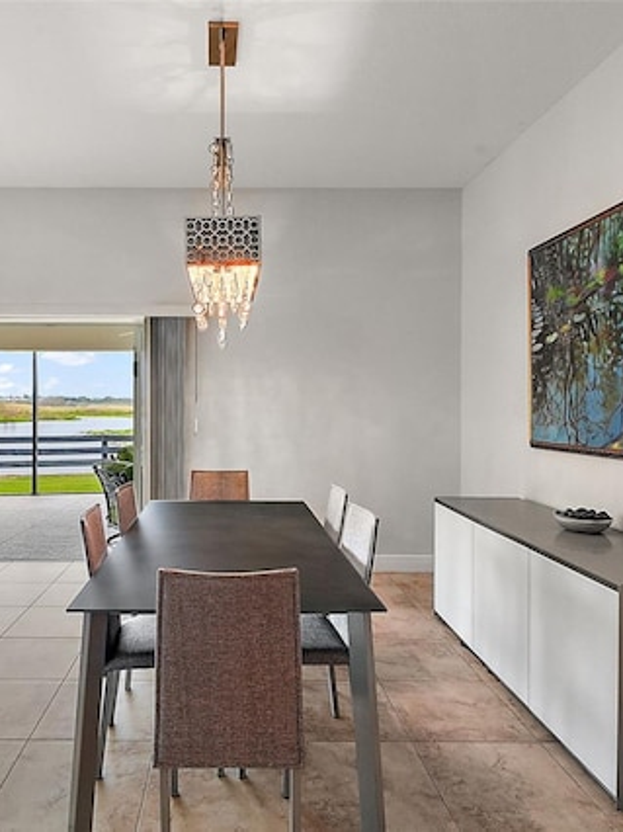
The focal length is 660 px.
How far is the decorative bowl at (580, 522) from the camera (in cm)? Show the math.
Edges: (554, 515), (612, 523)
True span ≈ 26.6 cm
Span in pixels = √((612 − 554)² + (523 − 515)²) = 59 px
Depth = focal length × true span / span in pixels = 660 × 26.6 / 59 = 297.6 cm
